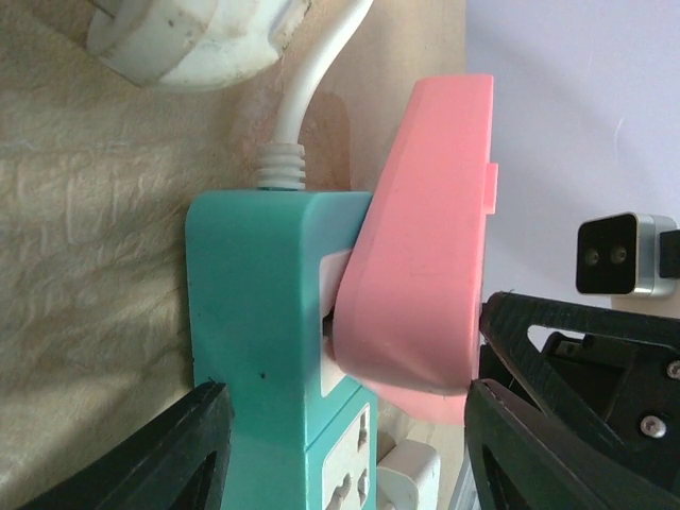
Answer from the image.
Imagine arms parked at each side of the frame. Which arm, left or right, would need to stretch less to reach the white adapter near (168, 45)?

Left.

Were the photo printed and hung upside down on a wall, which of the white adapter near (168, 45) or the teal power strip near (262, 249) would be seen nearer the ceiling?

The teal power strip.

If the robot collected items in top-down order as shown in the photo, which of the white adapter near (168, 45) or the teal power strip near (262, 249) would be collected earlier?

The white adapter.

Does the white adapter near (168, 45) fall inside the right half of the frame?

No.

